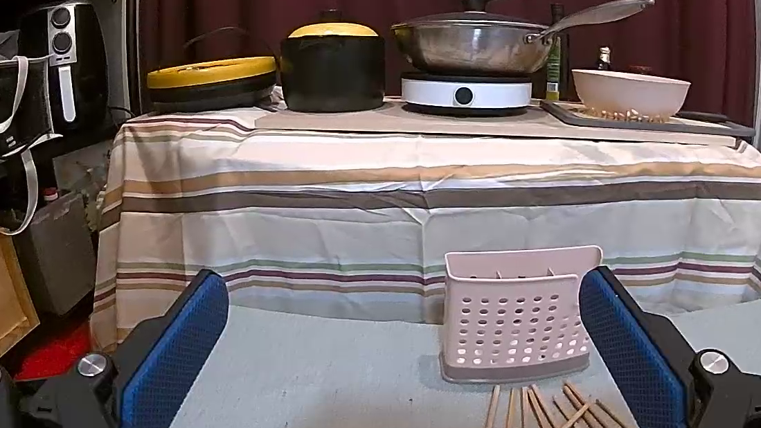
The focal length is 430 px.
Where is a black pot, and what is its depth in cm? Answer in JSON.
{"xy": [332, 64], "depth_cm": 78.2}
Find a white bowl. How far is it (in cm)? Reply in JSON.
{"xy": [609, 92], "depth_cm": 66.6}
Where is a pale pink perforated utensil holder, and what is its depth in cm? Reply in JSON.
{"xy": [513, 307], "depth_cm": 41.8}
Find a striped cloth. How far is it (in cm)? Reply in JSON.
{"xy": [317, 224], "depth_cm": 65.9}
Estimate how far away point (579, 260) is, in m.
0.473
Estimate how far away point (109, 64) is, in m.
0.916
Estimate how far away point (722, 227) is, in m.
0.567
